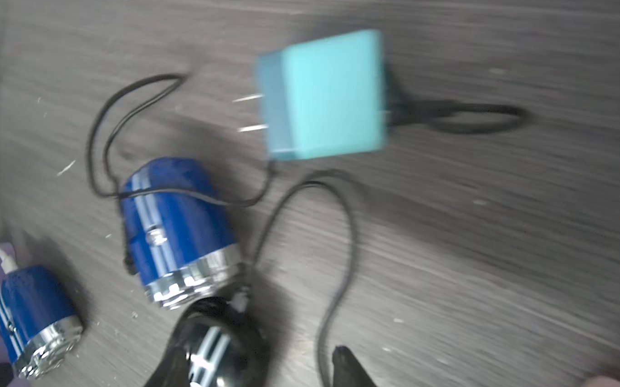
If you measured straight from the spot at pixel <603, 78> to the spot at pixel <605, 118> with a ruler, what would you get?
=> Approximately 1.3 centimetres.
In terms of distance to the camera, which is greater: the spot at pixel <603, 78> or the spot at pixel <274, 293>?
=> The spot at pixel <274, 293> is further.
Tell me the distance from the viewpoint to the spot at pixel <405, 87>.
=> 13.6 centimetres from the camera.
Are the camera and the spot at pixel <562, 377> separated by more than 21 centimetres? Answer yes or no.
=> No.
